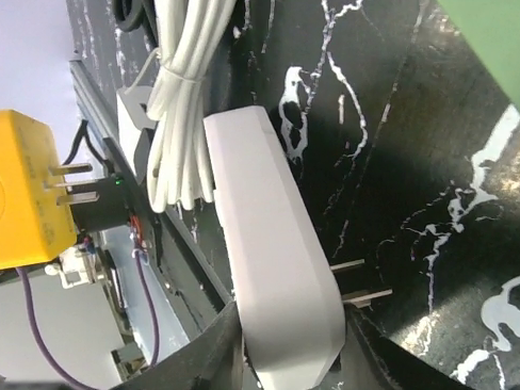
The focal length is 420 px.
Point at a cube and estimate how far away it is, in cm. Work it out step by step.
Pixel: (2, 197)
Edge pixels: (21, 113), (21, 265)
Size in pixels = 265 - 113 = 152 px
Actual size ~ 6.0 cm
Distance from the camera = focal length * actual size / size in pixels = 420 * 6.0 / 152 = 16.6 cm
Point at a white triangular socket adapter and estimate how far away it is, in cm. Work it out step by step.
Pixel: (275, 261)
Edge pixels: (230, 258), (318, 239)
Size in pixels = sqrt((318 - 230)**2 + (258 - 239)**2) = 90 px
Actual size ~ 3.0 cm
Distance from the camera = focal length * actual size / size in pixels = 420 * 3.0 / 90 = 14.0 cm
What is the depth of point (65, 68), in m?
0.671
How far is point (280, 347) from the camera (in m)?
0.127
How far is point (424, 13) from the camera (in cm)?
12.4
